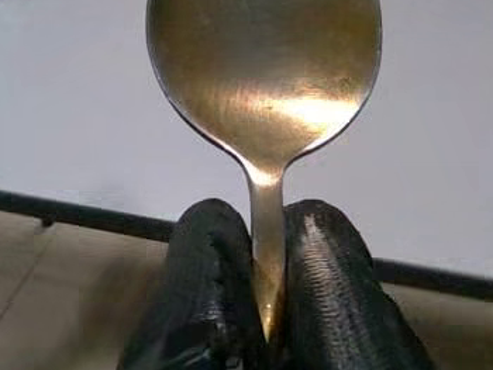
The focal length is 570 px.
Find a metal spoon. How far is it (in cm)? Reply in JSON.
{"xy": [264, 21], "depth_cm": 11.4}
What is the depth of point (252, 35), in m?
0.113
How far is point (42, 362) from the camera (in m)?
0.949
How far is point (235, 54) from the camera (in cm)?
11.3
